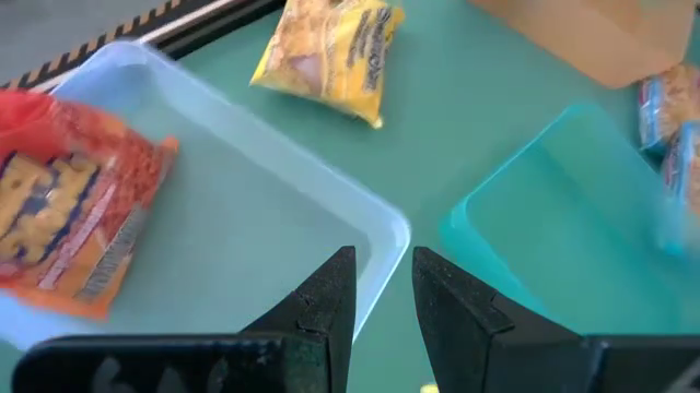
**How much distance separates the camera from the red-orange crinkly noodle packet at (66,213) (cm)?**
21.9

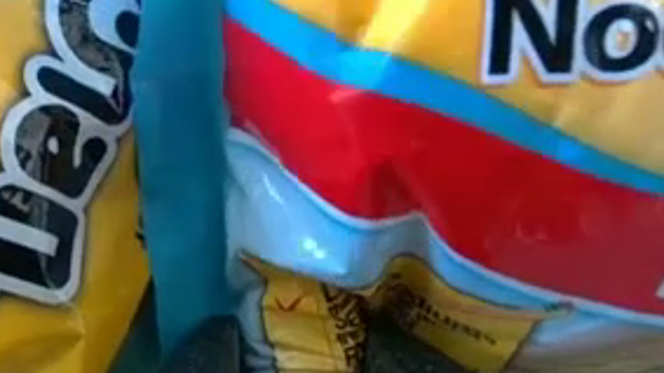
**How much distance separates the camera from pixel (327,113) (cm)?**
7.6

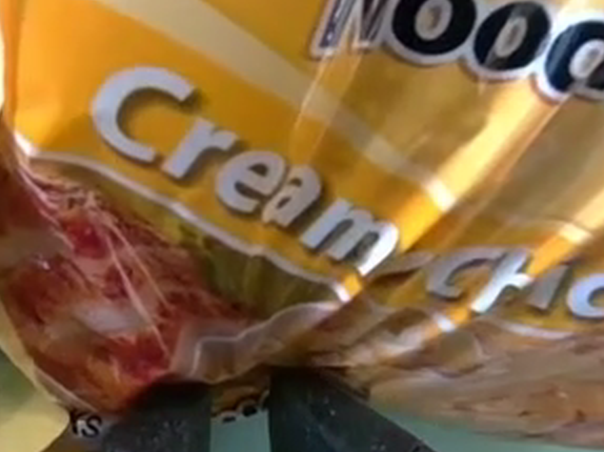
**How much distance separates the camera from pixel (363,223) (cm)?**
8.3

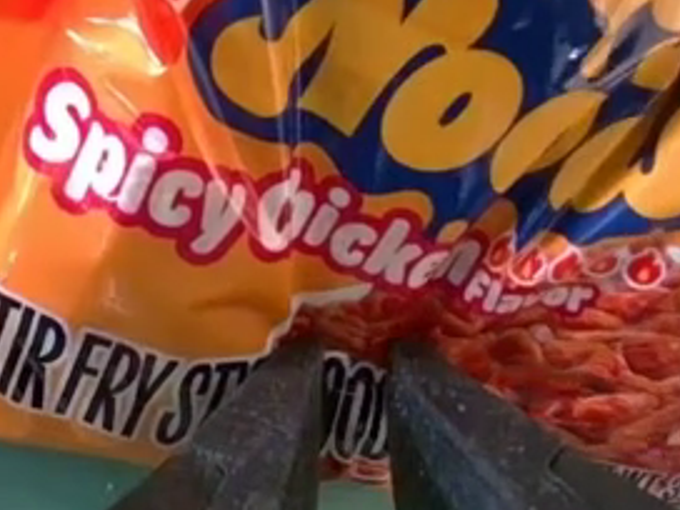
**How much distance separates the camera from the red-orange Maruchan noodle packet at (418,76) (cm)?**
8.5

